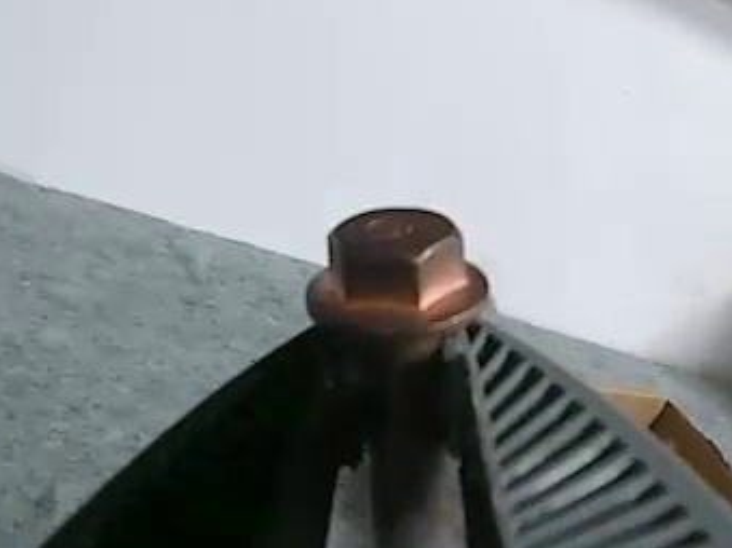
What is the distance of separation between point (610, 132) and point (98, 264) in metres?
0.28

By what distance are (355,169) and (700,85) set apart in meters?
0.20

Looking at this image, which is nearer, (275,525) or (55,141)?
(275,525)

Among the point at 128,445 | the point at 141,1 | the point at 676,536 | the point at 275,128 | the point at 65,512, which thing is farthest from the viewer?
the point at 275,128

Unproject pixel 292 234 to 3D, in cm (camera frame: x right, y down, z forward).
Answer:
(-3.9, -2.1, 51.9)

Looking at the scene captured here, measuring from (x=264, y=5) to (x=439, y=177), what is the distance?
0.14 metres

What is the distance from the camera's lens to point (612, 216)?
566mm

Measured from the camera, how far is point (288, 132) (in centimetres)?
48.6

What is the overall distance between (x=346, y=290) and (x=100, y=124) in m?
0.37

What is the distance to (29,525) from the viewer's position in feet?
0.99

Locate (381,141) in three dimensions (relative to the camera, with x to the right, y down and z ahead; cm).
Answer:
(0.8, -6.9, 50.2)

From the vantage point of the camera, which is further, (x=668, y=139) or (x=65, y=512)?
(x=668, y=139)

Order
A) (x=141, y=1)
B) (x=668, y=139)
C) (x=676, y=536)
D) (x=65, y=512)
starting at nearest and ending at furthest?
1. (x=676, y=536)
2. (x=65, y=512)
3. (x=141, y=1)
4. (x=668, y=139)

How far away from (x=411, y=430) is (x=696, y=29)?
0.45 m

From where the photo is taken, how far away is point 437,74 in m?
0.49

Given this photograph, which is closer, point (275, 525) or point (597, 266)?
point (275, 525)

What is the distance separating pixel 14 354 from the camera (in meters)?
0.36

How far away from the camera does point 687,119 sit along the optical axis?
0.54 metres

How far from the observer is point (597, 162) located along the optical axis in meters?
0.54

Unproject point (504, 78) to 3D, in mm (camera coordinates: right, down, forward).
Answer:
(72, -102, 499)

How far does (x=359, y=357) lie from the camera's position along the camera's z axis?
0.392 feet

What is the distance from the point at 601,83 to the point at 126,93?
247 millimetres

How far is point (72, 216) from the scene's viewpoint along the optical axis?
1.500 ft
